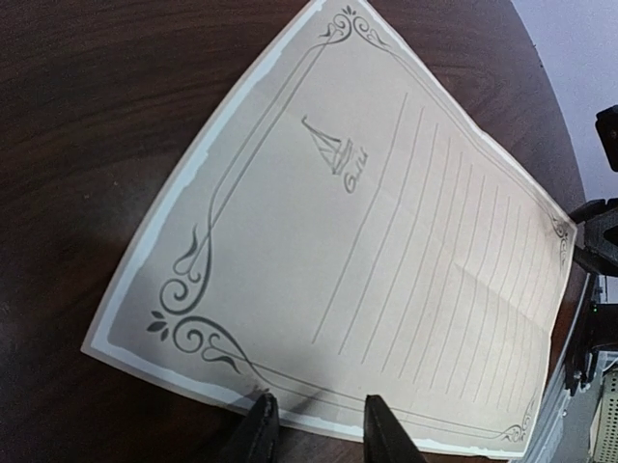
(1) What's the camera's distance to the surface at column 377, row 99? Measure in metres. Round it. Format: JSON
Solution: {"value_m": 0.13}
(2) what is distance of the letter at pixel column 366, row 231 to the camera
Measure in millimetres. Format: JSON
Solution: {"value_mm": 121}
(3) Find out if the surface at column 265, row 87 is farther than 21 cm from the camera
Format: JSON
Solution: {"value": false}
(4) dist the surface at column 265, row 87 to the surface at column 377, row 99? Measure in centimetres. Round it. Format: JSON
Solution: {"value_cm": 5}
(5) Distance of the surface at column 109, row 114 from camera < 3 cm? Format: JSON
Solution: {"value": false}
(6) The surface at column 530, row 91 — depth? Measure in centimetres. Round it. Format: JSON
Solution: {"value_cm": 28}
